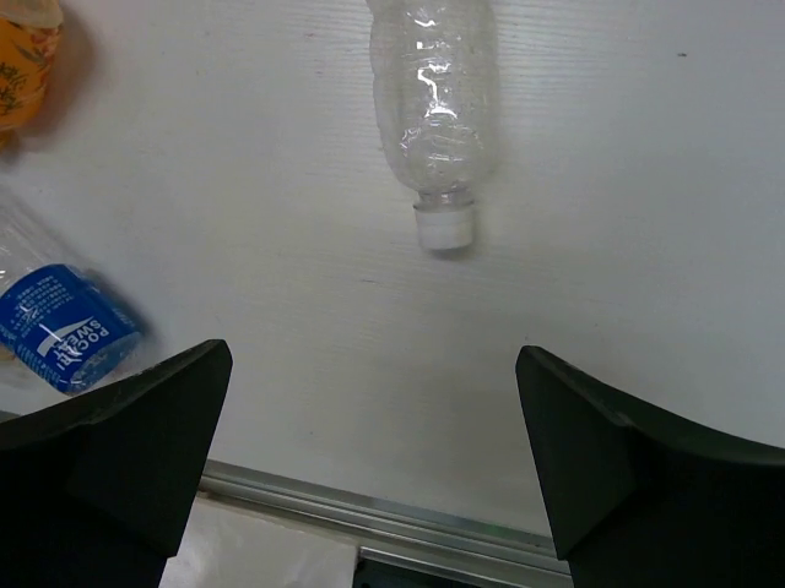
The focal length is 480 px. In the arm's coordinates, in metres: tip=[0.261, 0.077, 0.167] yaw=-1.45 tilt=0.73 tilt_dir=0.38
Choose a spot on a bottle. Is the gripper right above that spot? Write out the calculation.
Bottle: at (432, 45)
Where the gripper would land: (441, 282)
Error right in the image ≈ -0.008 m
Error up in the image ≈ 0.135 m
Image right, in the arm's axes = (cos(yaw), sin(yaw)) = (cos(-1.45), sin(-1.45)) = (0.121, -0.993)
Image up, in the arm's axes = (-sin(yaw), cos(yaw)) = (0.993, 0.121)
Move = error right × image right + error up × image up = -0.008 × (0.121, -0.993) + 0.135 × (0.993, 0.121) = (0.133, 0.024) m
New position = tip + move = (0.261, 0.077) + (0.133, 0.024) = (0.394, 0.101) m
Distance to move = √(0.133² + 0.024²) = 0.135 m
Lined up (within 0.02 m)? 0.135 ≥ 0.02, so no
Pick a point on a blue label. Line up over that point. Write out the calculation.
Blue label: at (61, 325)
Where the gripper would land: (441, 282)
Error right in the image ≈ -0.232 m
Error up in the image ≈ -0.027 m
Image right, in the arm's axes = (cos(yaw), sin(yaw)) = (cos(-1.45), sin(-1.45)) = (0.121, -0.993)
Image up, in the arm's axes = (-sin(yaw), cos(yaw)) = (0.993, 0.121)
Move = error right × image right + error up × image up = -0.232 × (0.121, -0.993) + (-0.027) × (0.993, 0.121) = (-0.055, 0.227) m
New position = tip + move = (0.261, 0.077) + (-0.055, 0.227) = (0.206, 0.304) m
Distance to move = √((-0.055)² + 0.227²) = 0.234 m
Lined up already (within 0.02 m)? 0.234 ≥ 0.02, so no
